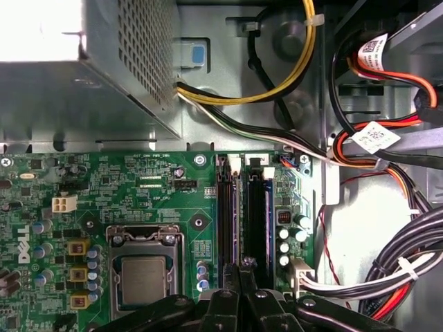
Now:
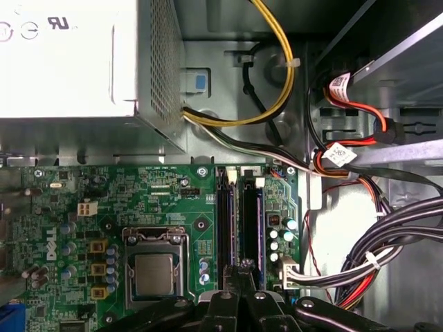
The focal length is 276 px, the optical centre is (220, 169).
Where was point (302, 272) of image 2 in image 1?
[317, 279]
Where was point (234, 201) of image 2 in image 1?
[238, 195]
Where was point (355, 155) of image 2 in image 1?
[398, 137]
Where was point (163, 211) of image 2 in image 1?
[154, 206]
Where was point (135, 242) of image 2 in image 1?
[121, 242]
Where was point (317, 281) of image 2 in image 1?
[337, 292]
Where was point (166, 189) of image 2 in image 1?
[157, 180]
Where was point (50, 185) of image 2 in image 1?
[21, 176]
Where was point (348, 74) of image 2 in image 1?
[385, 36]
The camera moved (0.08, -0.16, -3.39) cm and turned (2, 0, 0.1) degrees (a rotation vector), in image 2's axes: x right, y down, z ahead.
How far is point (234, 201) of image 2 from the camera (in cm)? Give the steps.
Same point in image 1: (238, 195)
Lens distortion: small
With the camera's turn undone = (238, 195) rotated by (-2, 0, -0.1) degrees = (238, 205)
Parallax in x = 238 - 234 = 4 px, too small to triangulate
Depth: about 21.9 cm
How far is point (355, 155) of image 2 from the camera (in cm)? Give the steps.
Same point in image 1: (398, 137)
Lens distortion: small
With the camera's turn undone = (398, 137) rotated by (-2, 0, -0.1) degrees = (397, 146)
Parallax in x = 397 - 355 = 42 px
Pixels from centre = 397 - 220 = 177 px
Depth = (focal length * move right - pixels from centre * move ahead) / parallax = (276 * 0.08 - 177 * (-3.39)) / 42 = (22.08 - (-600.03)) / 42 = 622.11 / 42 = 14.8 cm
